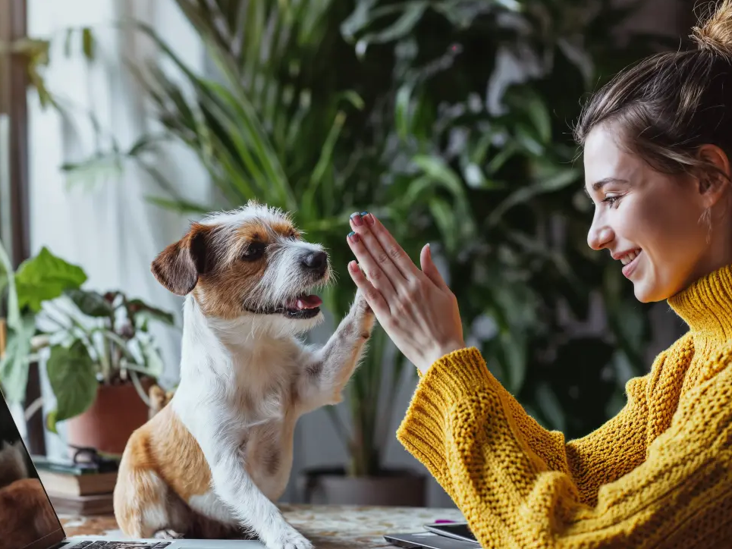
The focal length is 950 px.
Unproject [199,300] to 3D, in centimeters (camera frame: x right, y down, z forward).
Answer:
(-21, 3, 117)

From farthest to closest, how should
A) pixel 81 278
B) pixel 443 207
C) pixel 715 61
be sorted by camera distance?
pixel 443 207, pixel 81 278, pixel 715 61

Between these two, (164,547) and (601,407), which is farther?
(601,407)

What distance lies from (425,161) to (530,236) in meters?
0.40

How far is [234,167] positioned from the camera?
93.5 inches

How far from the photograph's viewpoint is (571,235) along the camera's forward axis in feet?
8.21

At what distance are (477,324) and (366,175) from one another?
29.7 inches

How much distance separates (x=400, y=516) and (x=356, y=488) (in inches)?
38.5

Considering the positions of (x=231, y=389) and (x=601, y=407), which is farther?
(x=601, y=407)

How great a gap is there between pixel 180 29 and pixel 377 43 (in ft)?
1.98

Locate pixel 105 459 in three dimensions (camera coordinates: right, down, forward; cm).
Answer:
(-44, 31, 158)

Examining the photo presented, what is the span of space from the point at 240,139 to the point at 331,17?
15.7 inches

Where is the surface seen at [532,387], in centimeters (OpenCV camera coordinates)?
(42, 29, 241)

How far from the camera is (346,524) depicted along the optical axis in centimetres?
139

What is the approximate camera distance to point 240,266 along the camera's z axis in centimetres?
117

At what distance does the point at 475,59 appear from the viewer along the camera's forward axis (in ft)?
8.02

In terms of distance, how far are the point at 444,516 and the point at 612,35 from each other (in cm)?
173

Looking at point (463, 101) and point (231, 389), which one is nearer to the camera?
point (231, 389)

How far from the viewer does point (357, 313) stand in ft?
3.97

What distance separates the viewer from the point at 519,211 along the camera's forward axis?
2463 millimetres

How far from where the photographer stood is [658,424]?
3.90 feet

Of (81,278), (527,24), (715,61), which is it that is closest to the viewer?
(715,61)

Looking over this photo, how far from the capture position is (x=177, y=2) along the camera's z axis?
237 cm
